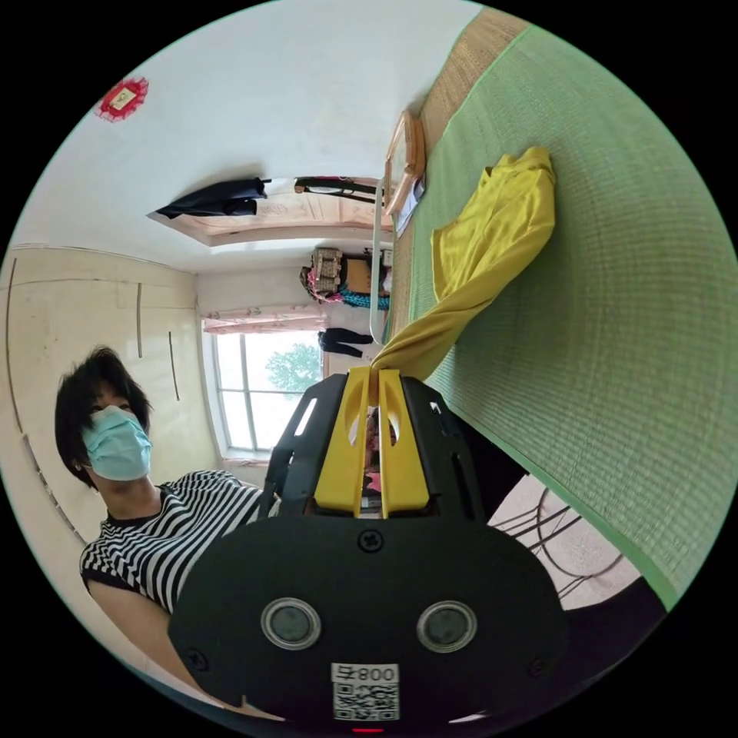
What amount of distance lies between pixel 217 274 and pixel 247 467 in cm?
322.8

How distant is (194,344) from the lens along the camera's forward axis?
8.695ft

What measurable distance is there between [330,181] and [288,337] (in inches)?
91.84

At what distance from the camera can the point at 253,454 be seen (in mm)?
3486

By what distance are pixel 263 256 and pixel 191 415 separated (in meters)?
2.550

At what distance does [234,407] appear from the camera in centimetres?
330.2

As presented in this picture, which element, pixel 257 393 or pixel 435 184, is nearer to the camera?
pixel 435 184

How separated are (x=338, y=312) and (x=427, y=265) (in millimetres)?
2422

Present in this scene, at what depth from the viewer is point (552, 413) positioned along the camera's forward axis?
20.2 centimetres

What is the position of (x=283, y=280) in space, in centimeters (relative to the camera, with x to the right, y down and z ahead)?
(-119.8, -124.1, 255.8)

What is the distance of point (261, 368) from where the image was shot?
311.5cm

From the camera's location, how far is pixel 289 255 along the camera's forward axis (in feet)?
7.156

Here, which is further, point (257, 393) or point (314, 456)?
point (257, 393)

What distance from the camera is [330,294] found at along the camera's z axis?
2.225 metres

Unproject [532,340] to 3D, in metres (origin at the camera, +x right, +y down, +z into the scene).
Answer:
(0.206, -0.044, 0.237)

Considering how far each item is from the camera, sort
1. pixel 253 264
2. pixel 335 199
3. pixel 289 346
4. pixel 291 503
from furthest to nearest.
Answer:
pixel 289 346, pixel 253 264, pixel 335 199, pixel 291 503

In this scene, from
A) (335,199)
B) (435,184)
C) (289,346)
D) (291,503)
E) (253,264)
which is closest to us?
(291,503)

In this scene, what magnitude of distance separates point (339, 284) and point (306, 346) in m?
1.207

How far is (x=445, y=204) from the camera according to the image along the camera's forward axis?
418 millimetres

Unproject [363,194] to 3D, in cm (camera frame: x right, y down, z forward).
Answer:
(-6.7, -109.7, 104.9)

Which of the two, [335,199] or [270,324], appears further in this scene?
[270,324]

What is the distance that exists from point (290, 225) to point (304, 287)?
0.870m

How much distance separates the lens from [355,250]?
2.141 meters
